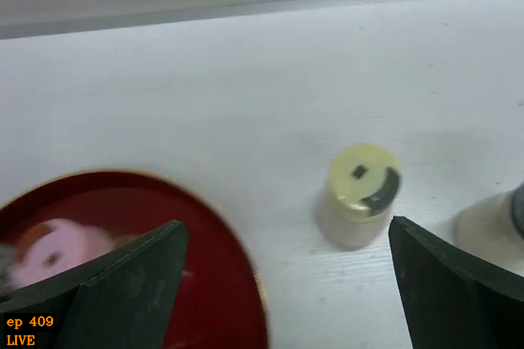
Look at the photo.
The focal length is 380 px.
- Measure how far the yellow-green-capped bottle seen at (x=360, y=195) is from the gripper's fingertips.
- About 0.101 m
